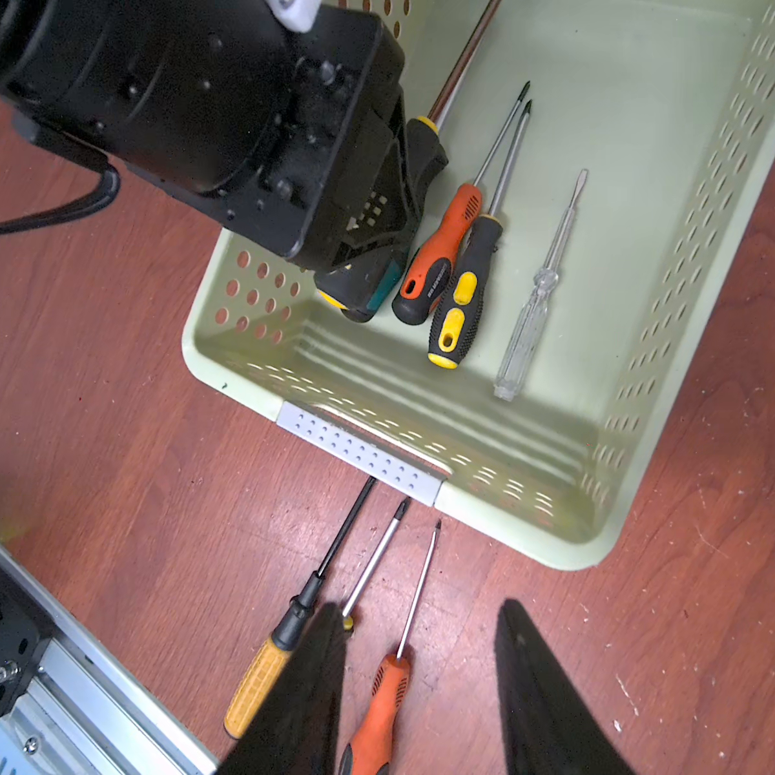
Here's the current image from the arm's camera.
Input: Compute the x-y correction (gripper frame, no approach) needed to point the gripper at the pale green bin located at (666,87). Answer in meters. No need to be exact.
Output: right: 0.13, up: 0.12
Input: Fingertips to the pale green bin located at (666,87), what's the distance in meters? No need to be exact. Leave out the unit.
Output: 0.29
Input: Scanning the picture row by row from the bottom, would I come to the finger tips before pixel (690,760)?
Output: no
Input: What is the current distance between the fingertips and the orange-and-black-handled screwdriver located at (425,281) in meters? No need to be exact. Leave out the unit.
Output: 0.18
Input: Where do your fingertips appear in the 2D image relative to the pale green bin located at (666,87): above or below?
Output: below
